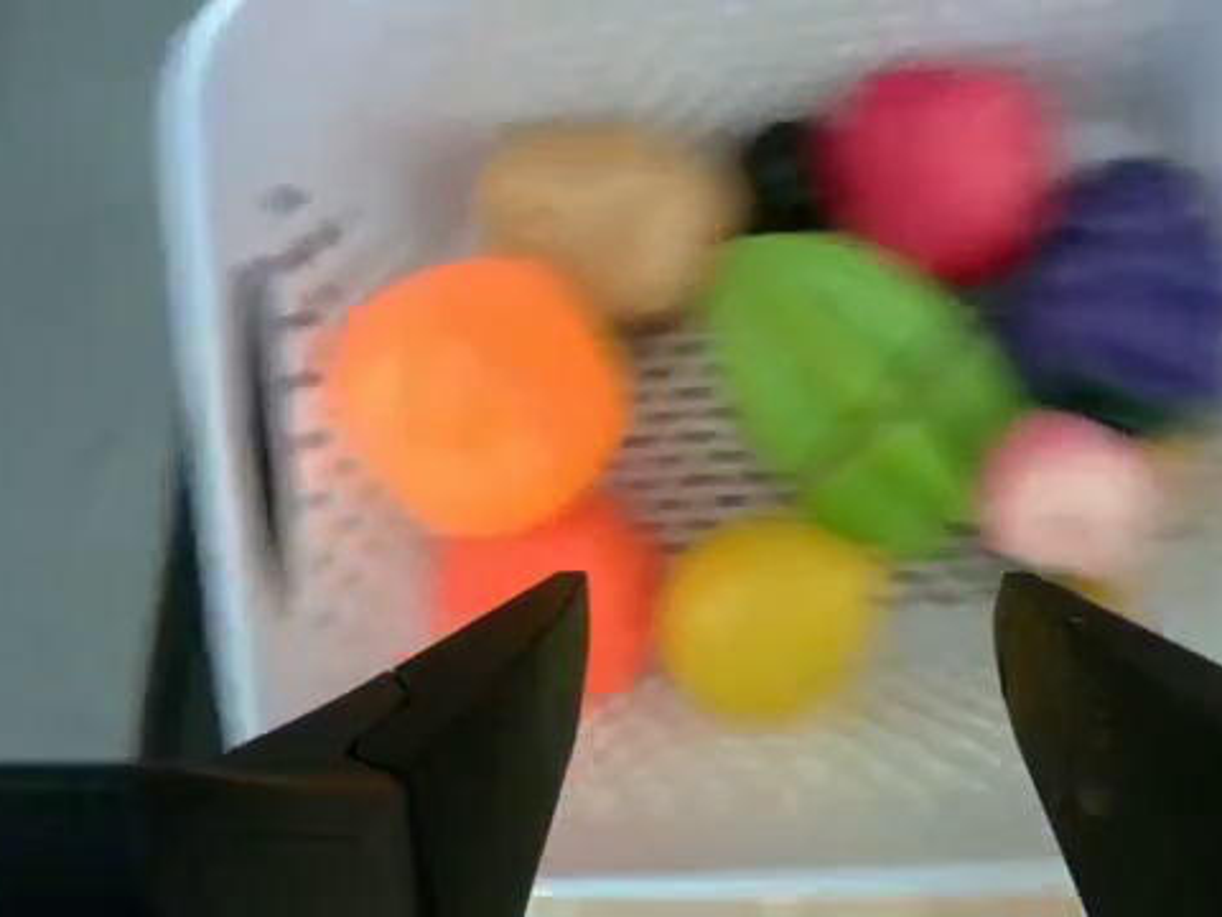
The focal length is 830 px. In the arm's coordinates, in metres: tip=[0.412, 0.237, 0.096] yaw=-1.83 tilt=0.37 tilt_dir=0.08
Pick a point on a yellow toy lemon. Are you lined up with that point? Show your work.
Yellow toy lemon: pixel (775, 594)
Where the gripper would land: (810, 565)
Error right in the image ≈ -0.006 m
Error up in the image ≈ -0.005 m
Image right, in the arm's axes = (cos(yaw), sin(yaw)) = (cos(-1.83), sin(-1.83)) = (-0.256, -0.967)
Image up, in the arm's axes = (-sin(yaw), cos(yaw)) = (0.967, -0.256)
Move = error right × image right + error up × image up = -0.006 × (-0.256, -0.967) + (-0.005) × (0.967, -0.256) = (-0.003, 0.007) m
Goal = tip + move = (0.412, 0.237) + (-0.003, 0.007) = (0.409, 0.244) m
Distance to move = √((-0.003)² + 0.007²) = 0.008 m
Lined up (within 0.02 m)? 0.008 < 0.02, so yes
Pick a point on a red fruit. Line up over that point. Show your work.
Red fruit: pixel (938, 131)
Where the gripper would land: (810, 565)
Error right in the image ≈ 0.025 m
Error up in the image ≈ 0.084 m
Image right, in the arm's axes = (cos(yaw), sin(yaw)) = (cos(-1.83), sin(-1.83)) = (-0.256, -0.967)
Image up, in the arm's axes = (-sin(yaw), cos(yaw)) = (0.967, -0.256)
Move = error right × image right + error up × image up = 0.025 × (-0.256, -0.967) + 0.084 × (0.967, -0.256) = (0.075, -0.046) m
Goal = tip + move = (0.412, 0.237) + (0.075, -0.046) = (0.487, 0.191) m
Distance to move = √(0.075² + (-0.046)²) = 0.088 m
Lined up to begin with (within 0.02 m)? 0.088 ≥ 0.02, so no
